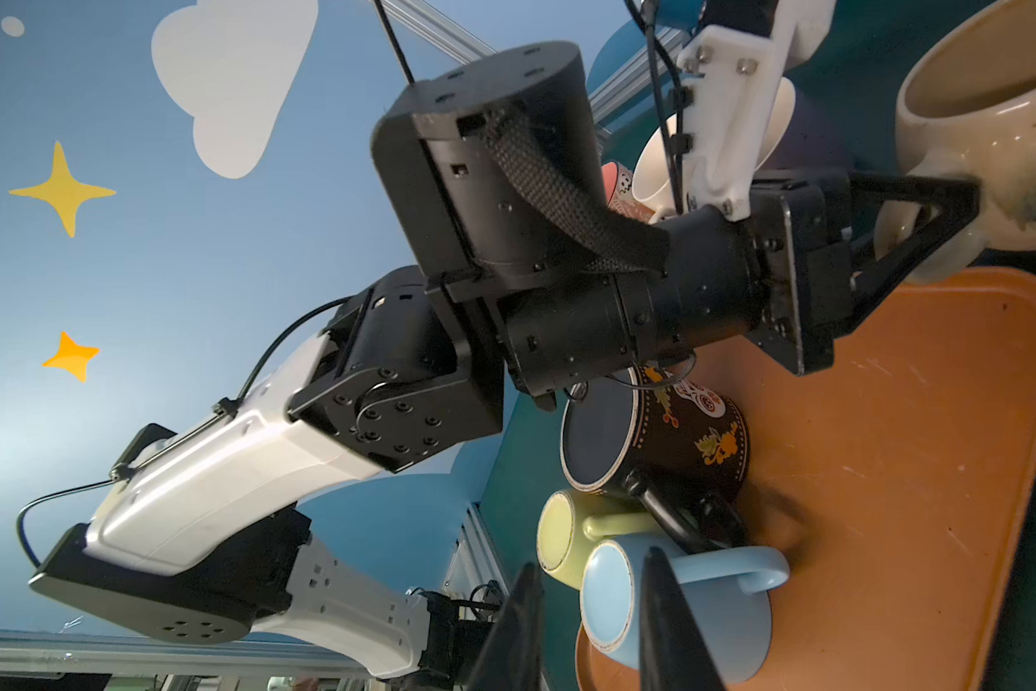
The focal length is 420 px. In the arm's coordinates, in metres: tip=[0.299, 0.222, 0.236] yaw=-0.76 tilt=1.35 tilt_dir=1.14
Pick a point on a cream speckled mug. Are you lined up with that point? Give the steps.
Cream speckled mug: pixel (1034, 97)
Where the gripper would land if lowered straight down: (984, 665)
Offset right in the picture ≈ 0.133 m
Offset up in the picture ≈ 0.144 m
Picture right, in the arm's axes = (cos(yaw), sin(yaw)) = (cos(-0.76), sin(-0.76)) = (0.725, -0.689)
Picture up, in the arm's axes = (-sin(yaw), cos(yaw)) = (0.689, 0.725)
Move = offset right · picture right + offset up · picture up = 0.133 · (0.725, -0.689) + 0.144 · (0.689, 0.725) = (0.196, 0.013) m
Target = tip + move = (0.299, 0.222) + (0.196, 0.013) = (0.495, 0.235) m
Distance to move = √(0.196² + 0.013²) = 0.196 m
Lined up (within 0.02 m)? 0.196 ≥ 0.02, so no
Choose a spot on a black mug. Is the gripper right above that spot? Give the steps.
Black mug: pixel (655, 446)
Where the gripper would land if lowered straight down: (984, 665)
Offset right in the picture ≈ -0.095 m
Offset up in the picture ≈ 0.117 m
Picture right, in the arm's axes = (cos(yaw), sin(yaw)) = (cos(-0.76), sin(-0.76)) = (0.725, -0.689)
Picture up, in the arm's axes = (-sin(yaw), cos(yaw)) = (0.689, 0.725)
Move = offset right · picture right + offset up · picture up = -0.095 · (0.725, -0.689) + 0.117 · (0.689, 0.725) = (0.012, 0.150) m
Target = tip + move = (0.299, 0.222) + (0.012, 0.150) = (0.311, 0.372) m
Distance to move = √(0.012² + 0.150²) = 0.150 m
Lined up (within 0.02 m)? 0.150 ≥ 0.02, so no
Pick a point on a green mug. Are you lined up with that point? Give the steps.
Green mug: pixel (580, 517)
Where the gripper would land if lowered straight down: (984, 665)
Offset right in the picture ≈ -0.177 m
Offset up in the picture ≈ 0.096 m
Picture right, in the arm's axes = (cos(yaw), sin(yaw)) = (cos(-0.76), sin(-0.76)) = (0.725, -0.689)
Picture up, in the arm's axes = (-sin(yaw), cos(yaw)) = (0.689, 0.725)
Move = offset right · picture right + offset up · picture up = -0.177 · (0.725, -0.689) + 0.096 · (0.689, 0.725) = (-0.062, 0.192) m
Target = tip + move = (0.299, 0.222) + (-0.062, 0.192) = (0.237, 0.414) m
Distance to move = √((-0.062)² + 0.192²) = 0.202 m
Lined up (within 0.02 m)? 0.202 ≥ 0.02, so no
